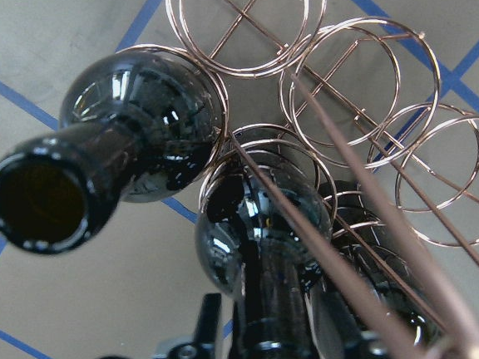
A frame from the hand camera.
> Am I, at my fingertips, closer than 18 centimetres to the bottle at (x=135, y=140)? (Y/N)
Y
